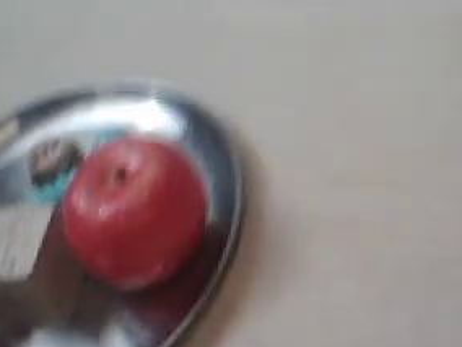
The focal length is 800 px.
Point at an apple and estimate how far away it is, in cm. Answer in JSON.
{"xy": [135, 199], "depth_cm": 43.3}
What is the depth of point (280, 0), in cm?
60.9
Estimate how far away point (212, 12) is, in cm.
62.4
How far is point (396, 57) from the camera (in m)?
0.540
